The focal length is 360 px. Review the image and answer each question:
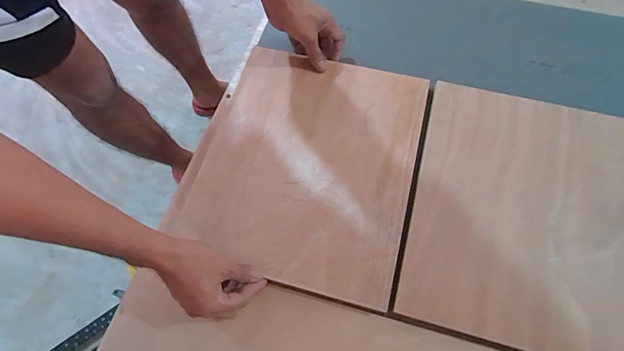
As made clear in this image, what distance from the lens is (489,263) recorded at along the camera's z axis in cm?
47.5

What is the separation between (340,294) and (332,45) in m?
0.40

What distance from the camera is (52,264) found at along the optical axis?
920 millimetres

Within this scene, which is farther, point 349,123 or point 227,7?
point 227,7

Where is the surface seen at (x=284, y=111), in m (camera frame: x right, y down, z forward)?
(-0.044, -0.103, 0.574)

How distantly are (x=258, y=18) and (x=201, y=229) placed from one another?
1006 mm

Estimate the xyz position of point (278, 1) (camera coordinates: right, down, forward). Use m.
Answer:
(-0.048, -0.250, 0.515)

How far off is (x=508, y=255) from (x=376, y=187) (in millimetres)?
196

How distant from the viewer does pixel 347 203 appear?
50.0 cm

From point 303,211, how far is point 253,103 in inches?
7.78

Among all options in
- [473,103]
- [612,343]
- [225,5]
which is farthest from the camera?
[225,5]

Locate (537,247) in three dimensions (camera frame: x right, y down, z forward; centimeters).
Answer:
(30.2, 9.6, 47.9)

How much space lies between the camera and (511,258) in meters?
0.48

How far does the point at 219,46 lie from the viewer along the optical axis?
1.21m

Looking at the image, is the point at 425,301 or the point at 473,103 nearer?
the point at 425,301

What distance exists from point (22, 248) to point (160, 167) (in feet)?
1.31

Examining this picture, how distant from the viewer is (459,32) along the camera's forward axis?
0.68 metres

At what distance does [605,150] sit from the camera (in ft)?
1.77

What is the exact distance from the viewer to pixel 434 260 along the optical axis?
47.8 cm

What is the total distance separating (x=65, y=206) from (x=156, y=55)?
1.02m

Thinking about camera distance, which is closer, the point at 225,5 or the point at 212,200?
the point at 212,200

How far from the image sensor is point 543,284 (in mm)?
459

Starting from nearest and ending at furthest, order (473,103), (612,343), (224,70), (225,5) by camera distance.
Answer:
(612,343), (473,103), (224,70), (225,5)
